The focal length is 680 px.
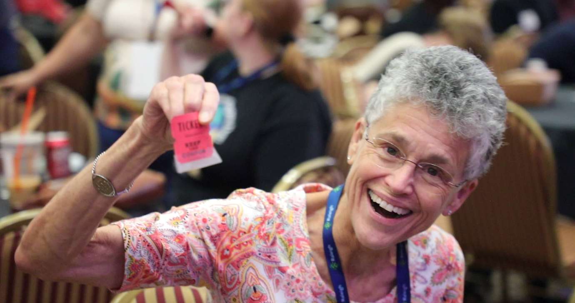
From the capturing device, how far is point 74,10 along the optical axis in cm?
621

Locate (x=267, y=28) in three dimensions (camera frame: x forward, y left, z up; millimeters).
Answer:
(2719, 79, 494)

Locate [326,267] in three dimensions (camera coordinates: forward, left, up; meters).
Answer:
(1.45, -0.08, -0.25)

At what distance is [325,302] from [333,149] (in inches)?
52.8

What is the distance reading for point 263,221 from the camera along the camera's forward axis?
4.68 feet

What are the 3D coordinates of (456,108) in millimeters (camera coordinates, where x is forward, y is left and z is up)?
(1323, -330, 84)

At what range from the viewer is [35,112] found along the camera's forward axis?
339cm

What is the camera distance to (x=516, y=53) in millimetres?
6484

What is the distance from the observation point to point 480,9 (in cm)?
928

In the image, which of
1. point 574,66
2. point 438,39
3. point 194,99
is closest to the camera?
point 194,99

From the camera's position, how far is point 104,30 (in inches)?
142

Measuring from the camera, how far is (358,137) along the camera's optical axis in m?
1.50

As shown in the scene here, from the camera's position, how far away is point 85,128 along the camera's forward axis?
3324 millimetres

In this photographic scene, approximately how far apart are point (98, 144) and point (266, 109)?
116 centimetres

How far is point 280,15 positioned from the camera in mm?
2707

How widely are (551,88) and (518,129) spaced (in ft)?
5.76

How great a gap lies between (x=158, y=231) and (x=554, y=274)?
6.57 feet

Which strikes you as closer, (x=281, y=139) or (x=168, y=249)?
(x=168, y=249)

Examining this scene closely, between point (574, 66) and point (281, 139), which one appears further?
point (574, 66)

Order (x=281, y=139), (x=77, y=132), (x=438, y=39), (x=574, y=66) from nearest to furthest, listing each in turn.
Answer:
1. (x=281, y=139)
2. (x=77, y=132)
3. (x=438, y=39)
4. (x=574, y=66)

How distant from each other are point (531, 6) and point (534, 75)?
406 cm

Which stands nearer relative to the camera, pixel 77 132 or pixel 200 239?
pixel 200 239

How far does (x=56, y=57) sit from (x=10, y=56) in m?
0.27
